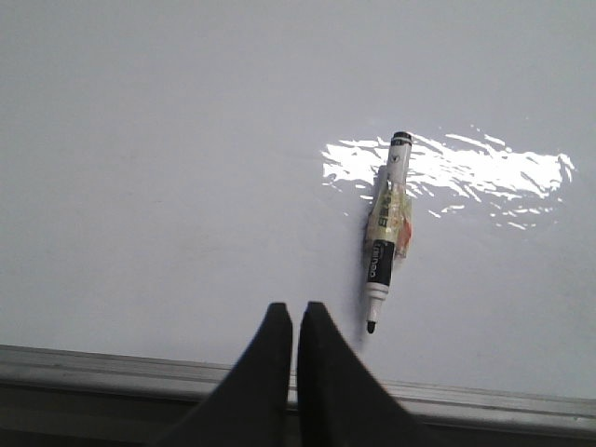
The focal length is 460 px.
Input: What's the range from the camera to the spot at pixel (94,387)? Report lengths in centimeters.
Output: 26.7 cm
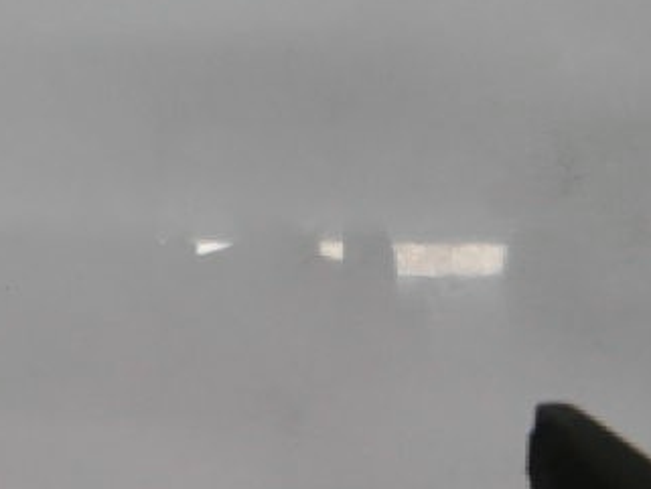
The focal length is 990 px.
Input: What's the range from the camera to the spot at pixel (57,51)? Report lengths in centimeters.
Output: 27.9 cm
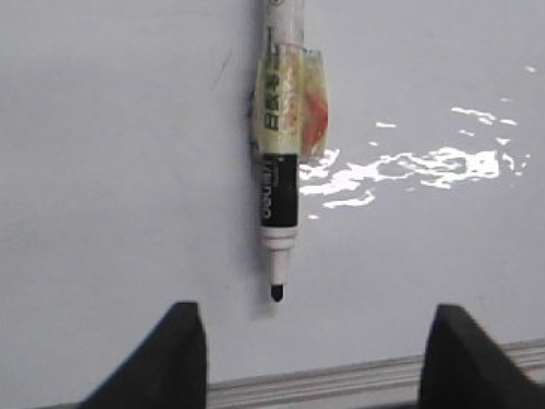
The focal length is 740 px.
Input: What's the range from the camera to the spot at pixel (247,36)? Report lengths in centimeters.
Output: 28.7 cm
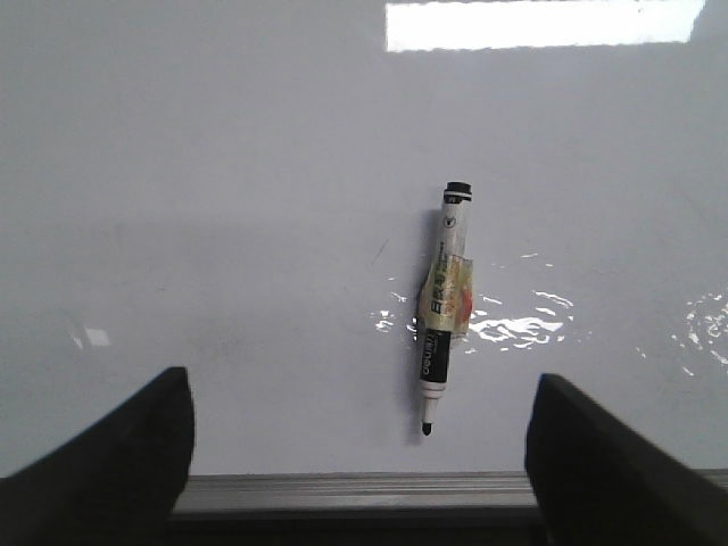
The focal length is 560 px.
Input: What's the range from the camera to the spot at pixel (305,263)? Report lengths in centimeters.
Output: 32.0 cm
